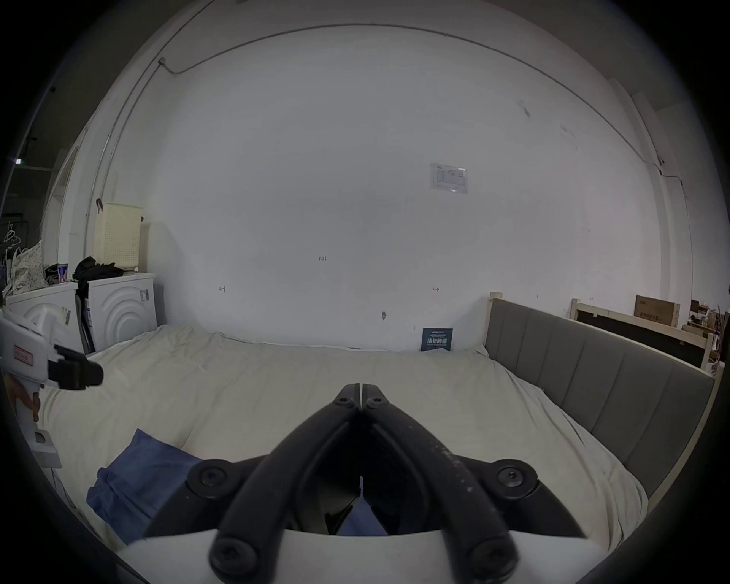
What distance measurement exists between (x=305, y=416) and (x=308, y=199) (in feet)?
3.349

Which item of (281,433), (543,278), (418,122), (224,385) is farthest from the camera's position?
(543,278)

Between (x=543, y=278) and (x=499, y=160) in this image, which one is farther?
(x=543, y=278)

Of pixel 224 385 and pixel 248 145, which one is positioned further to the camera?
pixel 248 145

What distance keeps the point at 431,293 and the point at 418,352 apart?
12.71 inches

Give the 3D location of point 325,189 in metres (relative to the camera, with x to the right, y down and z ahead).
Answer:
(-0.215, -0.558, 1.069)

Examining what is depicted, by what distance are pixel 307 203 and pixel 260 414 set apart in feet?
3.307

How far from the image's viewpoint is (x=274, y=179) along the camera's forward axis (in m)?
1.061

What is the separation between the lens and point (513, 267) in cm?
109.5

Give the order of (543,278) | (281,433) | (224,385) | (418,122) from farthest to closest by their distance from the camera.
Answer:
1. (543,278)
2. (418,122)
3. (224,385)
4. (281,433)

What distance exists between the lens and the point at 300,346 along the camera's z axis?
1.067m

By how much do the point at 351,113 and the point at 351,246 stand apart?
83.5 centimetres

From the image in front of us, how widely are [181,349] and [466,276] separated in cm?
152.3

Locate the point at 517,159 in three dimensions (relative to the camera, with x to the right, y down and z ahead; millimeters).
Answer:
(999, -877, 1008)

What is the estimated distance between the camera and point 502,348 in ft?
2.806

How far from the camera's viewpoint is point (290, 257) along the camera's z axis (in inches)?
43.86

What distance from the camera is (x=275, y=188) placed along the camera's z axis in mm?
1067

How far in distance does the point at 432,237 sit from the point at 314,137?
89.4 cm

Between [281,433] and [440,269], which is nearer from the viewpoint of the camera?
[281,433]

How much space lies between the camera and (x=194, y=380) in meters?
0.573

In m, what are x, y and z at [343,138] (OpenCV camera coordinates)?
(-0.121, -0.880, 1.027)

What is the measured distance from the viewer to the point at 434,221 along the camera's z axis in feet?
3.552

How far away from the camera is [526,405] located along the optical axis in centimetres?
50.9
